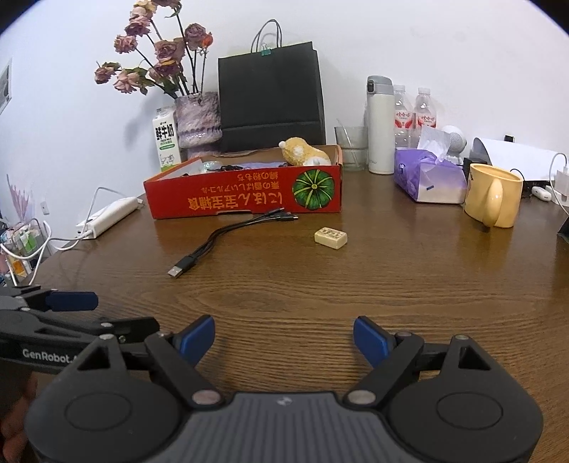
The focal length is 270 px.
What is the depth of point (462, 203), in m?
0.373
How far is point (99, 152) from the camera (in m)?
0.819
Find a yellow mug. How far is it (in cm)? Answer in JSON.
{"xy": [493, 194], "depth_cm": 25.6}
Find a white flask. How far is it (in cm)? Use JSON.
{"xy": [381, 125], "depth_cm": 49.9}
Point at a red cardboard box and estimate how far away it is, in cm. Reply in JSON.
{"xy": [245, 196], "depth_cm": 37.3}
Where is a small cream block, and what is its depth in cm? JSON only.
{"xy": [331, 238], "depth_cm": 27.9}
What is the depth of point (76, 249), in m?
0.365
